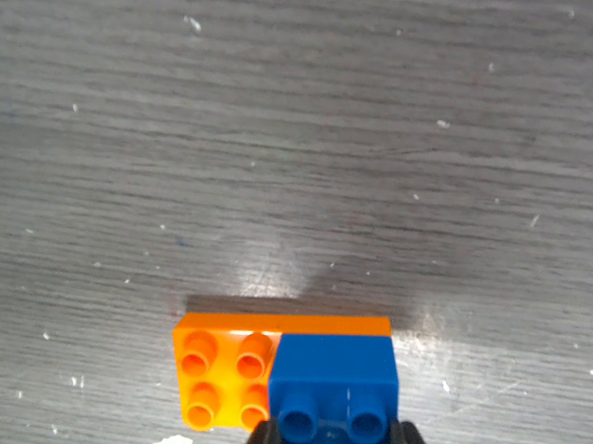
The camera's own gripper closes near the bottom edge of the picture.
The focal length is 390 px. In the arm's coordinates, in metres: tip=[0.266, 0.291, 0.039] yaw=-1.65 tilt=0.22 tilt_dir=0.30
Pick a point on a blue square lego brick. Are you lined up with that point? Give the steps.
Blue square lego brick: at (335, 378)
Spot straight below the gripper: (353, 439)
Error right in the image ~ -0.004 m
Error up in the image ~ 0.017 m
Image right, in the arm's axes = (cos(yaw), sin(yaw)) = (cos(-1.65), sin(-1.65)) = (-0.079, -0.997)
Image up, in the arm's axes = (-sin(yaw), cos(yaw)) = (0.997, -0.079)
Move = error right * image right + error up * image up = -0.004 * (-0.079, -0.997) + 0.017 * (0.997, -0.079) = (0.017, 0.003) m
Goal = tip + move = (0.266, 0.291) + (0.017, 0.003) = (0.283, 0.294) m
Distance to move = sqrt(0.017**2 + 0.003**2) = 0.017 m
Lined up (within 0.02 m)? 0.017 < 0.02, so yes
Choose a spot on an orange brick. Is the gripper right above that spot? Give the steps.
Orange brick: at (226, 346)
Spot straight below the gripper: (353, 439)
Error right in the image ~ -0.038 m
Error up in the image ~ 0.011 m
Image right, in the arm's axes = (cos(yaw), sin(yaw)) = (cos(-1.65), sin(-1.65)) = (-0.079, -0.997)
Image up, in the arm's axes = (-sin(yaw), cos(yaw)) = (0.997, -0.079)
Move = error right * image right + error up * image up = -0.038 * (-0.079, -0.997) + 0.011 * (0.997, -0.079) = (0.014, 0.037) m
Goal = tip + move = (0.266, 0.291) + (0.014, 0.037) = (0.280, 0.328) m
Distance to move = sqrt(0.014**2 + 0.037**2) = 0.040 m
Lined up (within 0.02 m)? 0.040 >= 0.02, so no
